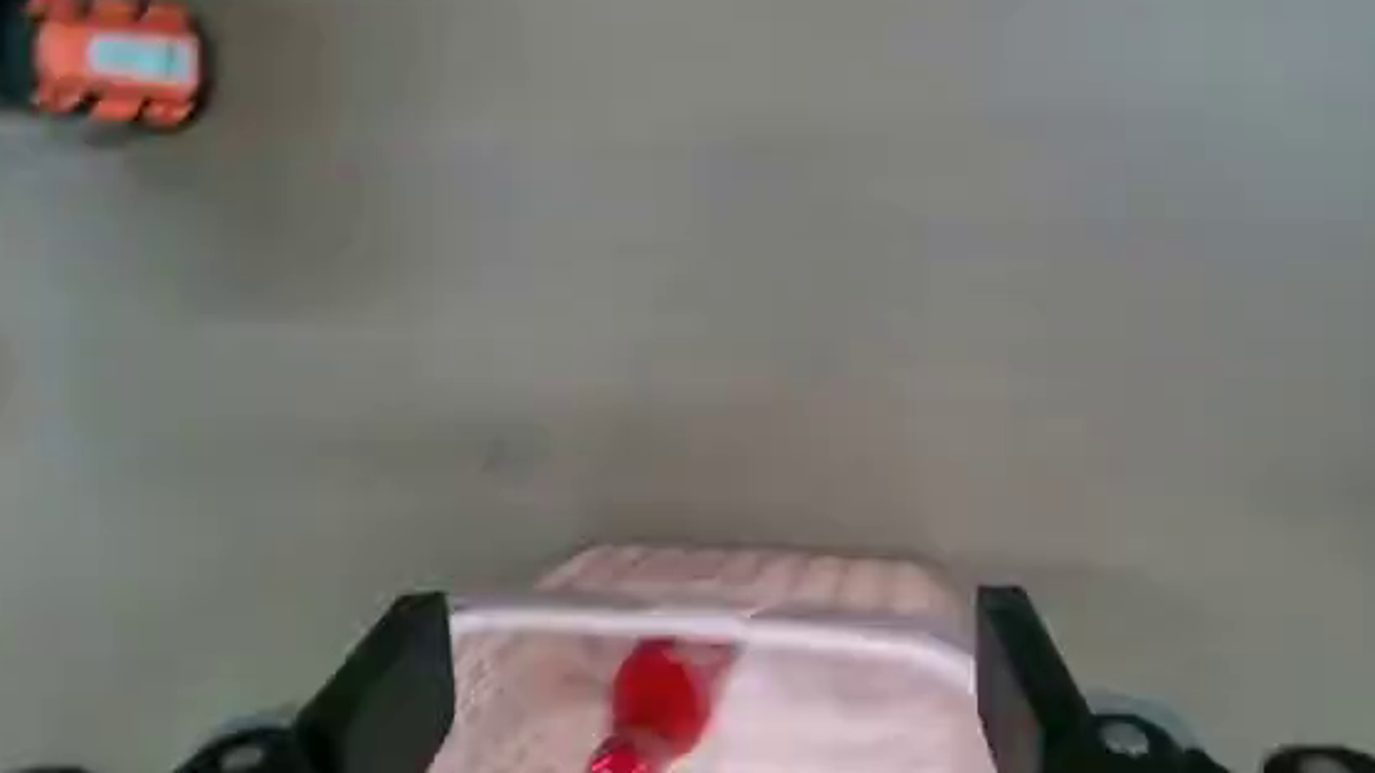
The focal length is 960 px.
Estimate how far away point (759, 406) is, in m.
0.55
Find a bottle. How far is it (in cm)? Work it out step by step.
Location: (667, 677)
Edges: (614, 711), (694, 744)
Apparent span = √((694 - 614)² + (744 - 711)²) = 87 px
Actual span ≈ 4.3 cm
Depth = focal length · actual span / apparent span = 960 · 4.3 / 87 = 47.4 cm
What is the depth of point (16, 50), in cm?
48.2
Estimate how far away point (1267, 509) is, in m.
0.52
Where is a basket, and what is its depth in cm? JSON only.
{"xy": [845, 742], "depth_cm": 55.5}
